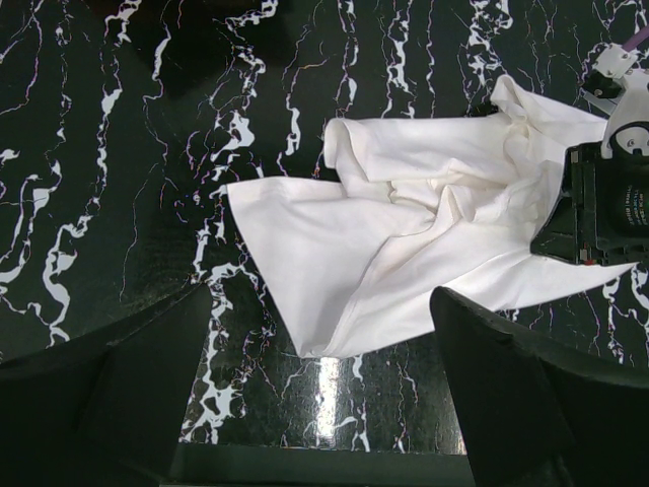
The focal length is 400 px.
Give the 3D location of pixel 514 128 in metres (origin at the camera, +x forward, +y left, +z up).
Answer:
(0.429, -0.206, 0.130)

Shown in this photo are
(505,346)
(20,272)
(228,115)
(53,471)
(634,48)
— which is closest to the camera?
(53,471)

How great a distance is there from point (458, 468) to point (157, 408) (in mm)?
363

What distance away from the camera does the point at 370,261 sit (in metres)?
0.391

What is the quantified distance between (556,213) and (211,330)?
13.04 inches

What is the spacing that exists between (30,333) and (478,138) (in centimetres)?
46.4

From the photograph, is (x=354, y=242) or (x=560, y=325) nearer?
(x=354, y=242)

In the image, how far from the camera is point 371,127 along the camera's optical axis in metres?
0.400

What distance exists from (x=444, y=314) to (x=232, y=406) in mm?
273

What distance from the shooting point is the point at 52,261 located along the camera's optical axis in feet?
1.115

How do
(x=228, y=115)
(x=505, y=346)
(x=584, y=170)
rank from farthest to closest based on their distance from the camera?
(x=228, y=115) → (x=584, y=170) → (x=505, y=346)

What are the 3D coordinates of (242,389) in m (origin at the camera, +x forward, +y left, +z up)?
(0.352, 0.074, -0.126)

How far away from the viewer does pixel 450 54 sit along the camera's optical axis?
17.87 inches

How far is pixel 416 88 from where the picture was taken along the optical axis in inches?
17.22

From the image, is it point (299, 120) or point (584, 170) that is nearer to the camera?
point (584, 170)

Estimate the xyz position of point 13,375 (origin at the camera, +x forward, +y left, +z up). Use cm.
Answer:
(6.3, 5.0, -2.1)

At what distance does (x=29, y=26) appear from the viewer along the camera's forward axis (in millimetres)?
370

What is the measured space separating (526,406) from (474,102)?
1.427ft

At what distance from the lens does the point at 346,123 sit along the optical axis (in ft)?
1.256

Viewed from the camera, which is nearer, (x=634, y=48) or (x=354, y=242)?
(x=354, y=242)

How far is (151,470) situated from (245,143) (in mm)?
331

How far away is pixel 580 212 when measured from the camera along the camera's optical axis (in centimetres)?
32.1

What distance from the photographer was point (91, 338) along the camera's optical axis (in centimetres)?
9.2
